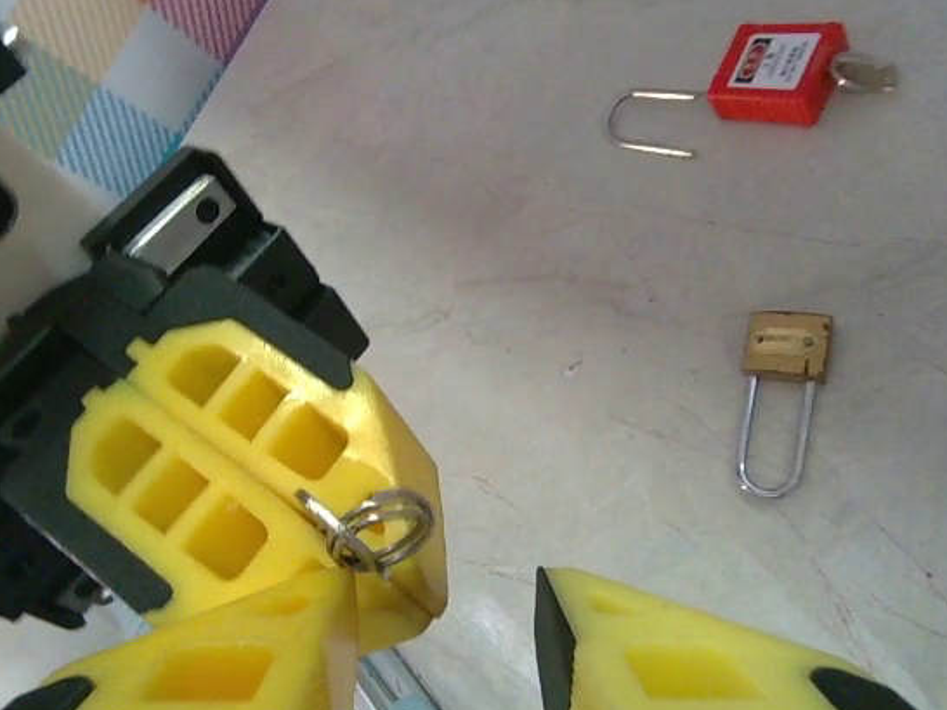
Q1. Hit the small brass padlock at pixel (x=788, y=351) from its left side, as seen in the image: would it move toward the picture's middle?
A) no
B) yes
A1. A)

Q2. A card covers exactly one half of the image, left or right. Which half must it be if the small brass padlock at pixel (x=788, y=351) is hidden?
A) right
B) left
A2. A)

